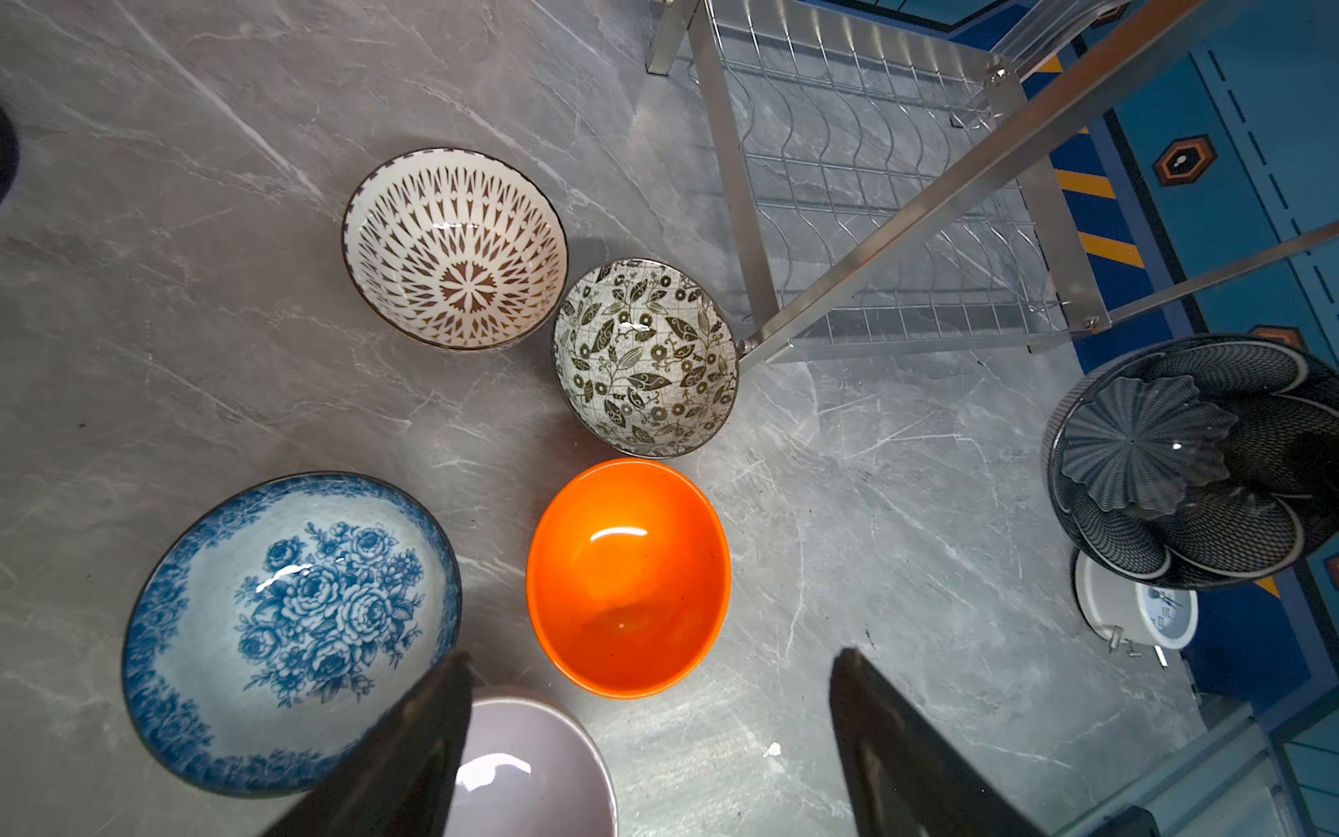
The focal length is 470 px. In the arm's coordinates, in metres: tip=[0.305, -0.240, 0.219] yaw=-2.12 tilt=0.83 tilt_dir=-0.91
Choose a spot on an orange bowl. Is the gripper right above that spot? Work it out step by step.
Orange bowl: pixel (627, 580)
Going straight down, the gripper lands at: (545, 612)
Error right in the image ≈ 0.053 m
Error up in the image ≈ 0.011 m
Image right, in the arm's axes = (cos(yaw), sin(yaw)) = (cos(-2.12), sin(-2.12)) = (-0.522, -0.853)
Image up, in the arm's axes = (-sin(yaw), cos(yaw)) = (0.853, -0.522)
Move = error right × image right + error up × image up = 0.053 × (-0.522, -0.853) + 0.011 × (0.853, -0.522) = (-0.018, -0.051) m
Goal = tip + move = (0.305, -0.240) + (-0.018, -0.051) = (0.287, -0.291) m
Distance to move = √((-0.018)² + (-0.051)²) = 0.054 m
Lined up (within 0.02 m)? 0.054 ≥ 0.02, so no
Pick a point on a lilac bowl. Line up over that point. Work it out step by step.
Lilac bowl: pixel (528, 769)
Going straight down, the gripper lands at: (545, 612)
Error right in the image ≈ 0.004 m
Error up in the image ≈ -0.080 m
Image right, in the arm's axes = (cos(yaw), sin(yaw)) = (cos(-2.12), sin(-2.12)) = (-0.522, -0.853)
Image up, in the arm's axes = (-sin(yaw), cos(yaw)) = (0.853, -0.522)
Move = error right × image right + error up × image up = 0.004 × (-0.522, -0.853) + (-0.080) × (0.853, -0.522) = (-0.070, 0.038) m
Goal = tip + move = (0.305, -0.240) + (-0.070, 0.038) = (0.235, -0.202) m
Distance to move = √((-0.070)² + 0.038²) = 0.080 m
Lined up to begin with (within 0.02 m)? 0.080 ≥ 0.02, so no
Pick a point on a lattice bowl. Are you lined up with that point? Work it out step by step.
Lattice bowl: pixel (456, 250)
Going straight down, the gripper lands at: (545, 612)
Error right in the image ≈ -0.061 m
Error up in the image ≈ 0.197 m
Image right, in the arm's axes = (cos(yaw), sin(yaw)) = (cos(-2.12), sin(-2.12)) = (-0.522, -0.853)
Image up, in the arm's axes = (-sin(yaw), cos(yaw)) = (0.853, -0.522)
Move = error right × image right + error up × image up = -0.061 × (-0.522, -0.853) + 0.197 × (0.853, -0.522) = (0.200, -0.051) m
Goal = tip + move = (0.305, -0.240) + (0.200, -0.051) = (0.505, -0.291) m
Distance to move = √(0.200² + (-0.051)²) = 0.206 m
Lined up (within 0.02 m)? 0.206 ≥ 0.02, so no
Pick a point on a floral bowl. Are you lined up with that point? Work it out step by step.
Floral bowl: pixel (289, 631)
Going straight down, the gripper lands at: (545, 612)
Error right in the image ≈ -0.116 m
Error up in the image ≈ -0.008 m
Image right, in the arm's axes = (cos(yaw), sin(yaw)) = (cos(-2.12), sin(-2.12)) = (-0.522, -0.853)
Image up, in the arm's axes = (-sin(yaw), cos(yaw)) = (0.853, -0.522)
Move = error right × image right + error up × image up = -0.116 × (-0.522, -0.853) + (-0.008) × (0.853, -0.522) = (0.054, 0.103) m
Goal = tip + move = (0.305, -0.240) + (0.054, 0.103) = (0.359, -0.137) m
Distance to move = √(0.054² + 0.103²) = 0.116 m
Lined up (within 0.02 m)? 0.116 ≥ 0.02, so no
